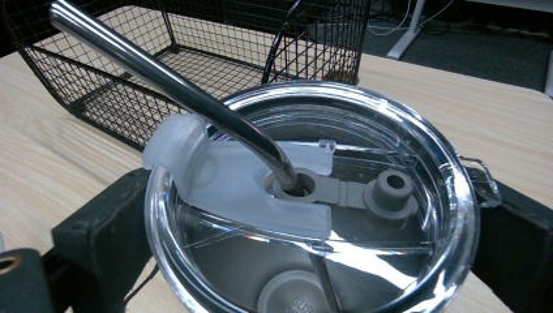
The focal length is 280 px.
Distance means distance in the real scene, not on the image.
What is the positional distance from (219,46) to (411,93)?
315 mm

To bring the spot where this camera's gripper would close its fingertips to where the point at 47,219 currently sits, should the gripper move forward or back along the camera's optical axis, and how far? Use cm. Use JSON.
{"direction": "forward", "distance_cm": 15.2}

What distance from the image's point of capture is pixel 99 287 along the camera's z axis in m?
0.058

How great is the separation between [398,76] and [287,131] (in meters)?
0.344

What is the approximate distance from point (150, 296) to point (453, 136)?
334mm

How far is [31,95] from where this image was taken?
0.407 meters

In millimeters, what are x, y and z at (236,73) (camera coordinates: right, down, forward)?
(-59, -123, 424)

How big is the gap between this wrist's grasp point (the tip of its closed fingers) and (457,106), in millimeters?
326

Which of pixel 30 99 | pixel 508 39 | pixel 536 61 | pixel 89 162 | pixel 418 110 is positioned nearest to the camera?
pixel 89 162

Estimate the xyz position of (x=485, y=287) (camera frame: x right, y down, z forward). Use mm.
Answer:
(154, 97, 207)

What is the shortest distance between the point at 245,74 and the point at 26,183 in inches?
11.44

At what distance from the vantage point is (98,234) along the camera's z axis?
0.056 m

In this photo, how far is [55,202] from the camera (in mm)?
277

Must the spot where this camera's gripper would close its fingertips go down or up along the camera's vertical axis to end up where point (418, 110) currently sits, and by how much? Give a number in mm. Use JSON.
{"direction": "up", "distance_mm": 63}

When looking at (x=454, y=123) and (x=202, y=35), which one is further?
(x=202, y=35)

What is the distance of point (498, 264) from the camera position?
6.9 centimetres

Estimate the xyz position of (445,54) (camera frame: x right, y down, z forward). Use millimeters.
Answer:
(970, -585, 1612)

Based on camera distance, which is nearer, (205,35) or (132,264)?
(132,264)

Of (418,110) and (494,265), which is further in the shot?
(418,110)

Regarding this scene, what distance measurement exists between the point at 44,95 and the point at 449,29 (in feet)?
7.044

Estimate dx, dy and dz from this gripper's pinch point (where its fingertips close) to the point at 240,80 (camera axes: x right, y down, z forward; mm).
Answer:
(-60, -117, 299)

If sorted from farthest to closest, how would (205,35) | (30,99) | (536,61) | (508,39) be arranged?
(508,39)
(536,61)
(205,35)
(30,99)

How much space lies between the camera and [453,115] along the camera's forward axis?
337 mm

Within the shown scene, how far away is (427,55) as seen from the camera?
5.292 ft

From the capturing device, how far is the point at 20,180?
0.299 metres

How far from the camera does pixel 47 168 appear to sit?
1.012ft

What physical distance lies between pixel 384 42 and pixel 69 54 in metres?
1.667
